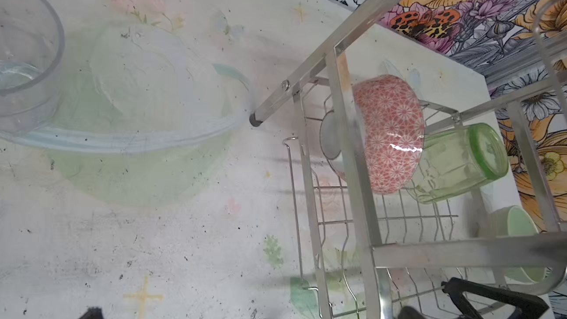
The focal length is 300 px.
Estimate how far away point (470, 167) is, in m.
0.324
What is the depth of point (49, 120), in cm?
26.2
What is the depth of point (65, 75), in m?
0.279
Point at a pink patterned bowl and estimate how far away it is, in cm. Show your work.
Location: (386, 99)
Edge pixels: (383, 75), (403, 186)
Size in the image = sqrt((403 - 383)^2 + (186 - 75)^2) = 113 px
True size: about 10.1 cm
Distance = focal length * true size / size in the image = 300 * 10.1 / 113 = 26.8 cm
